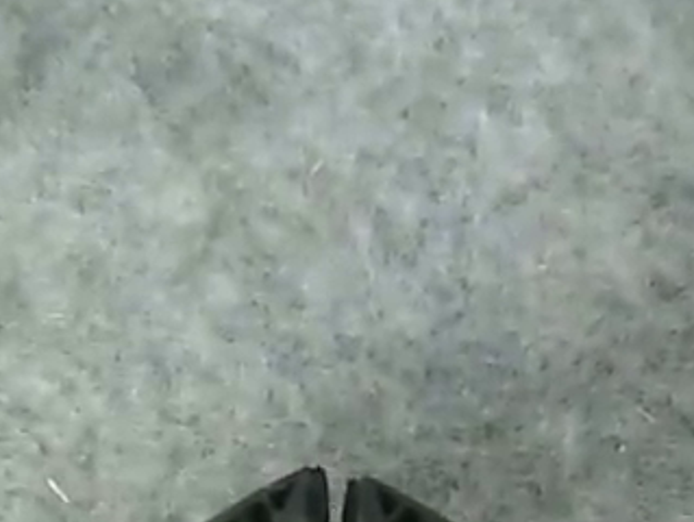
If you measured straight from the spot at pixel column 555, row 336 to the grey mat at pixel column 18, row 151 with a ruler, what would you get?
Answer: 3.4 inches.
Estimate how far from the lens the grey mat at pixel column 18, row 151 is.
Answer: 5.9 inches.
distance camera the spot at pixel column 612, row 507
Answer: 6.0 inches.
I'd like the distance from the camera to the spot at pixel column 255, row 144.
Answer: 6.1 inches.
Report the depth value at the spot at pixel column 11, row 257.
Answer: 5.9 inches.
Tell me how far it is between the spot at pixel column 11, row 257 and the spot at pixel column 255, row 144.
Answer: 1.6 inches.
How far off is the spot at pixel column 283, row 390 from whoever took this picture?
Answer: 5.9 inches.
Estimate how far the spot at pixel column 614, row 501 lies from the spot at pixel column 283, row 390 in the physical scene.
Answer: 2.2 inches.
